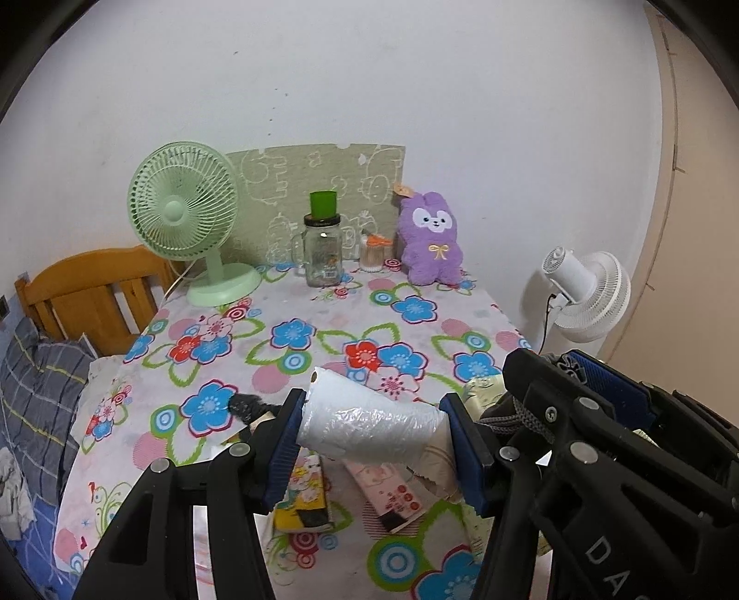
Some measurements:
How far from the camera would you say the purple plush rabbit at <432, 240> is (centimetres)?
55.9 centimetres
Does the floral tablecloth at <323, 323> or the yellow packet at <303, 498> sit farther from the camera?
the floral tablecloth
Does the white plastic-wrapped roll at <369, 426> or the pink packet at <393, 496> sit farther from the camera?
the pink packet
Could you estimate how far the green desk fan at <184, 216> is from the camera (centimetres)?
35.3 centimetres
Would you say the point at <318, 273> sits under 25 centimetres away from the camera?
no
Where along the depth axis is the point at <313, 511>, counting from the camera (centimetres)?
20.0 centimetres
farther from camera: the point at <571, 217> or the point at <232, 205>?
the point at <571, 217>
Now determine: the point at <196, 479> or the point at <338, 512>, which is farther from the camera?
the point at <338, 512>
